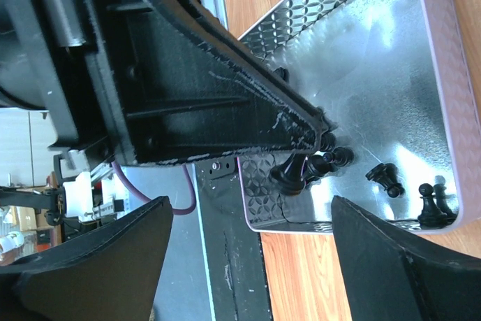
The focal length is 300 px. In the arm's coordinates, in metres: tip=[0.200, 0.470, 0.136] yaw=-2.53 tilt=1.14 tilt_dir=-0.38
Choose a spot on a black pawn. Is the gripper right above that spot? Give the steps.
Black pawn: pixel (379, 176)
Where the gripper would land: (367, 187)
Error right in the image ≈ 0.011 m
Error up in the image ≈ 0.008 m
Image right, in the arm's axes = (cos(yaw), sin(yaw)) = (cos(-2.53), sin(-2.53)) = (-0.819, -0.574)
Image up, in the arm's axes = (-sin(yaw), cos(yaw)) = (0.574, -0.819)
Move = error right × image right + error up × image up = 0.011 × (-0.819, -0.574) + 0.008 × (0.574, -0.819) = (-0.004, -0.013) m
Target = tip + move = (0.200, 0.470) + (-0.004, -0.013) = (0.196, 0.457) m
Length of the move = √((-0.004)² + (-0.013)²) = 0.014 m
Lined up (within 0.02 m)? 0.014 < 0.02, so yes
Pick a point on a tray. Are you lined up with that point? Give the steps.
Tray: pixel (371, 54)
Where the gripper would land: (367, 187)
Error right in the image ≈ 0.004 m
Error up in the image ≈ 0.098 m
Image right, in the arm's axes = (cos(yaw), sin(yaw)) = (cos(-2.53), sin(-2.53)) = (-0.819, -0.574)
Image up, in the arm's axes = (-sin(yaw), cos(yaw)) = (0.574, -0.819)
Move = error right × image right + error up × image up = 0.004 × (-0.819, -0.574) + 0.098 × (0.574, -0.819) = (0.053, -0.083) m
Target = tip + move = (0.200, 0.470) + (0.053, -0.083) = (0.253, 0.387) m
Length of the move = √(0.053² + (-0.083)²) = 0.098 m
Lined up (within 0.02 m)? 0.098 ≥ 0.02, so no
